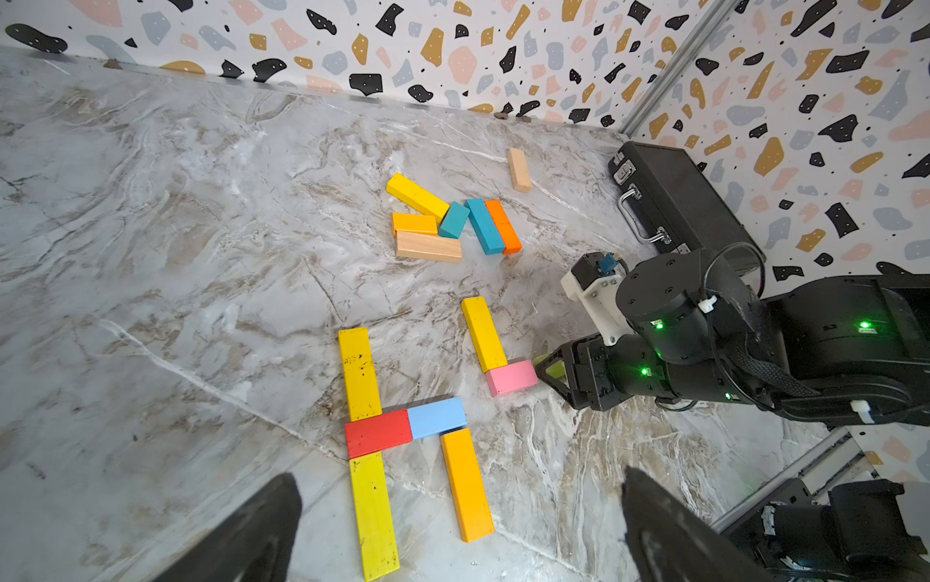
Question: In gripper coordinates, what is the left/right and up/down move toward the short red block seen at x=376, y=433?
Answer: Move 7.9 centimetres left and 15.6 centimetres down.

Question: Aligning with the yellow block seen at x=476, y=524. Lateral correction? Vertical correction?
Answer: 1.6 centimetres right and 22.2 centimetres down.

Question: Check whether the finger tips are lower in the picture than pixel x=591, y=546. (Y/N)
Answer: N.

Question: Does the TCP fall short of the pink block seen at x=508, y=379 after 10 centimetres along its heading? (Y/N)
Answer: Y

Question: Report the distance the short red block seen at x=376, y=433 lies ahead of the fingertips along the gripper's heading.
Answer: I'd say 16.3 centimetres.

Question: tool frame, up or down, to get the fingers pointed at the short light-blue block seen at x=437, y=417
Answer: The gripper should go down.

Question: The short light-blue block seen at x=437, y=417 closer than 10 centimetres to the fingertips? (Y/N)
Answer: N

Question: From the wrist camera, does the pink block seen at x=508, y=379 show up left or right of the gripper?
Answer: The pink block seen at x=508, y=379? right.

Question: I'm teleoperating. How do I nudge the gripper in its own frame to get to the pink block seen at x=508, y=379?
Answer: The gripper should go 5.9 centimetres right, 16.0 centimetres down and 24.2 centimetres forward.

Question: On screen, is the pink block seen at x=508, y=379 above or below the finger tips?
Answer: The pink block seen at x=508, y=379 appears above the finger tips in the photo.

